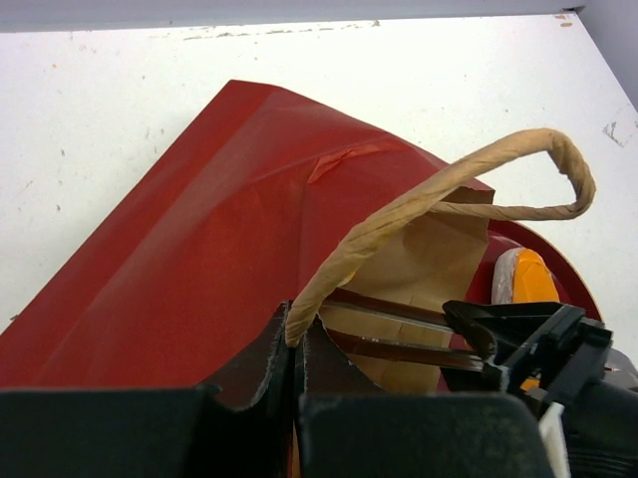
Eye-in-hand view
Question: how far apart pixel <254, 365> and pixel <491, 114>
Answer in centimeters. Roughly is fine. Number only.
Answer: 61

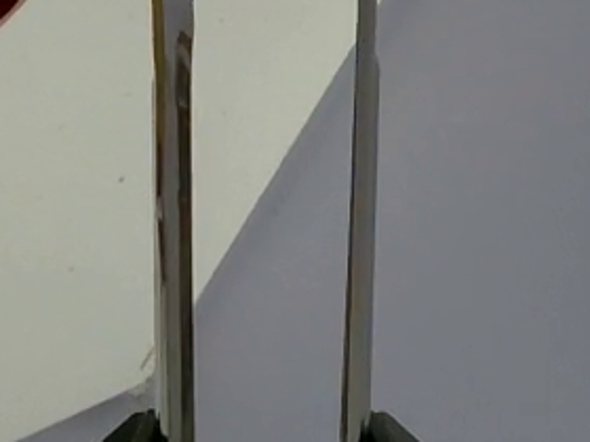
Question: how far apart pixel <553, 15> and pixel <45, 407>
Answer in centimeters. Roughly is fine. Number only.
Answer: 49

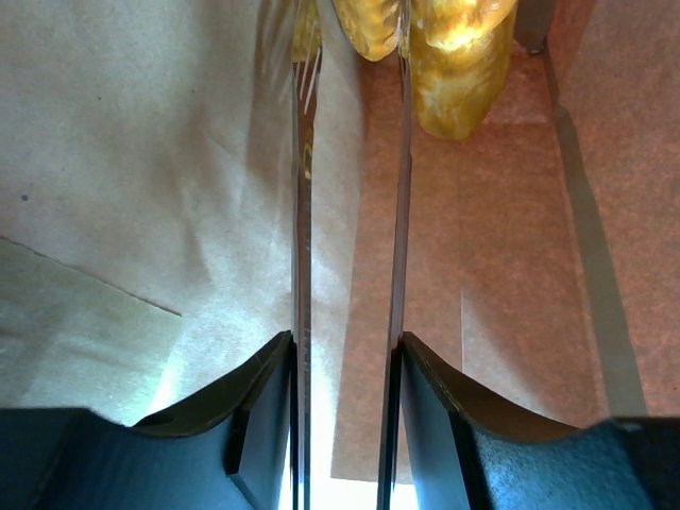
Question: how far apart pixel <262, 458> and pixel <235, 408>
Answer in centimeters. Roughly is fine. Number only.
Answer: 2

